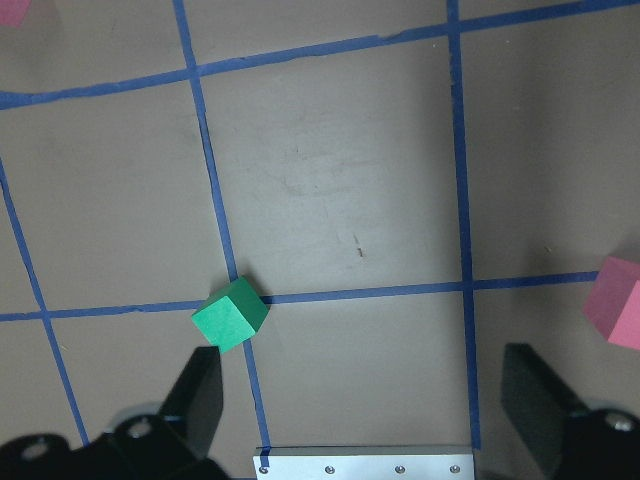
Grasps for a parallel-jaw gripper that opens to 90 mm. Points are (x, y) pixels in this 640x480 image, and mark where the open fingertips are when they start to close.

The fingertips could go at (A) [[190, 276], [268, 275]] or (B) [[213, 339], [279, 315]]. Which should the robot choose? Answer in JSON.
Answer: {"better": "B", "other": "slips"}

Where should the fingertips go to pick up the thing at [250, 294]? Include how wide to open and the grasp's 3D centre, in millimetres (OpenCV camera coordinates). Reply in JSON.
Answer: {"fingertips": [[195, 308], [272, 309]], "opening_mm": 82, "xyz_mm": [-97, 72, 481]}

